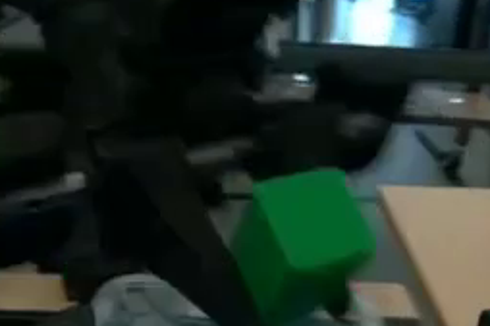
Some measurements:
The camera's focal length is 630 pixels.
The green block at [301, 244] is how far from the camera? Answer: 18.4 centimeters
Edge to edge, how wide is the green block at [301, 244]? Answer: 4.2 centimeters
